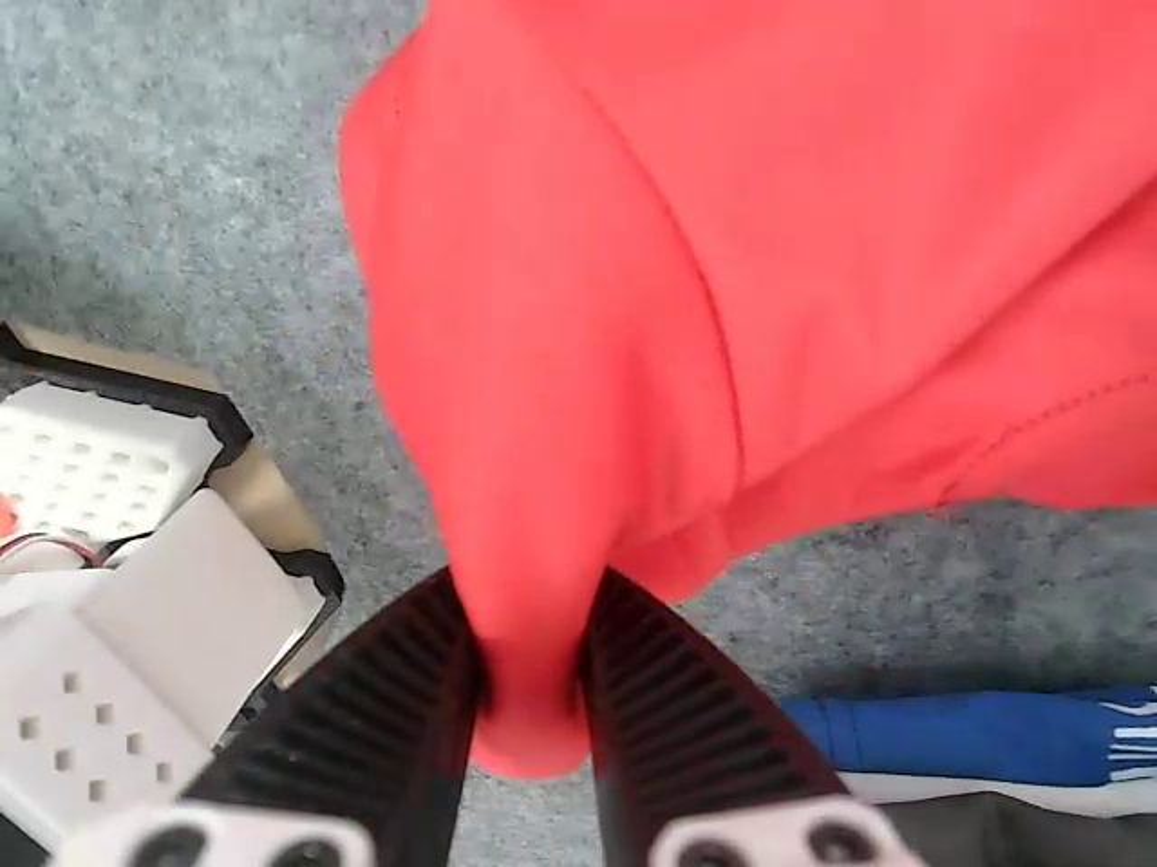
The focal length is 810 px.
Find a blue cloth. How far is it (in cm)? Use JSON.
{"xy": [1074, 739], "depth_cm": 18.6}
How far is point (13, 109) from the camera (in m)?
0.181
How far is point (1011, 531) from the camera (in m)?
0.191
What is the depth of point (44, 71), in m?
0.175
